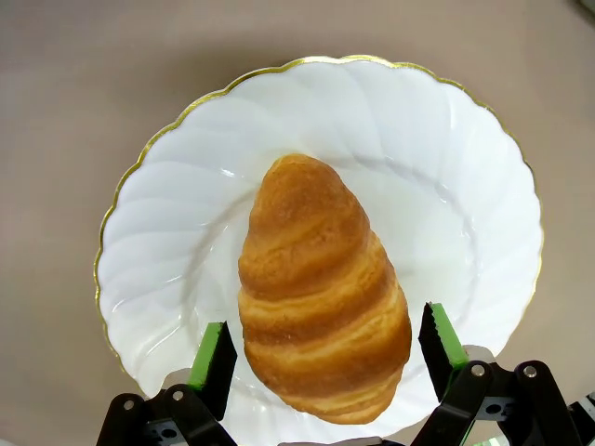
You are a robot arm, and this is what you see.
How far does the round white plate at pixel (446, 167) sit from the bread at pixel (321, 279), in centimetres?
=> approx. 7.0 centimetres
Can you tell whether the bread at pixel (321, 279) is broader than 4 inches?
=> nope
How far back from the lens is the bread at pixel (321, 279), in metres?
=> approx. 0.109 metres
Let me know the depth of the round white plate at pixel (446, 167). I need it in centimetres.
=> approx. 12.7 centimetres
